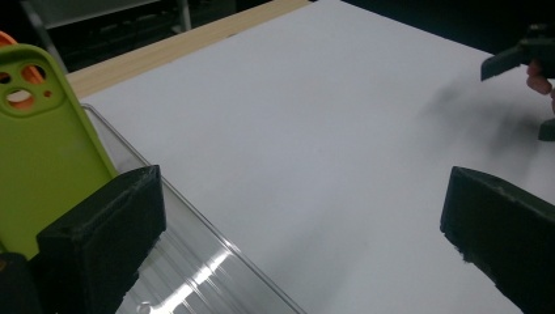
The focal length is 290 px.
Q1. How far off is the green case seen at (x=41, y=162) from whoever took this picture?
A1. 18.3 centimetres

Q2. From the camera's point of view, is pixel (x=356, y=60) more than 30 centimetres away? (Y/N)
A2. Y

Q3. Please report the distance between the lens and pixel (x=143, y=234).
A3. 7.3 centimetres

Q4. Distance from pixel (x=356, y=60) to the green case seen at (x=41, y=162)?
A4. 39.5 centimetres

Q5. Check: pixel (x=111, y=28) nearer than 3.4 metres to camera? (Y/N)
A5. Y

